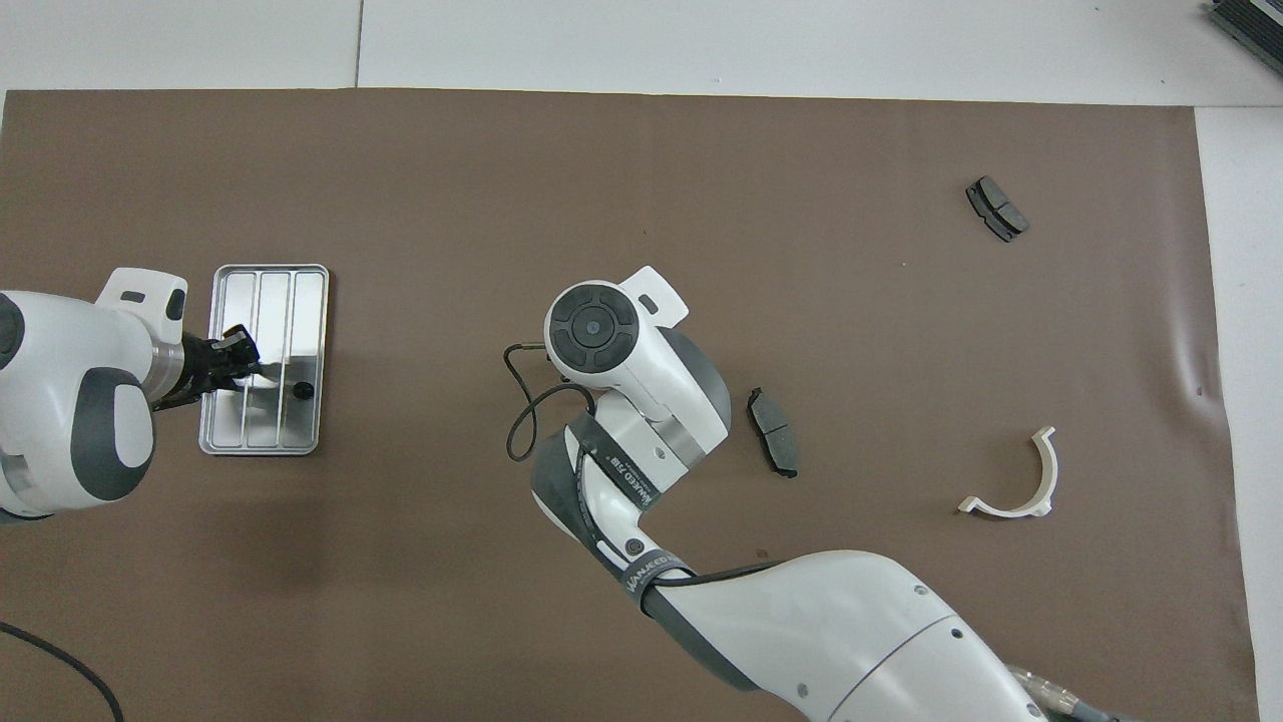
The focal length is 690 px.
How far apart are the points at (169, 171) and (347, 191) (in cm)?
24.8
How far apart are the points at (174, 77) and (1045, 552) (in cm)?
129.8
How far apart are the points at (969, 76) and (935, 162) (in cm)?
13.6
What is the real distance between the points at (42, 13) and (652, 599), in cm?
115.5
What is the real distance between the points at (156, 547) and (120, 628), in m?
0.100
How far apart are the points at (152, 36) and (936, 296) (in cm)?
111.6
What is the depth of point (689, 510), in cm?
85.4
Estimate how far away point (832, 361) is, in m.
0.885
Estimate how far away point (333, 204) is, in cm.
89.8
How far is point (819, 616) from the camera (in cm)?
41.1
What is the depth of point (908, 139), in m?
0.926
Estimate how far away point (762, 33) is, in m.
0.949
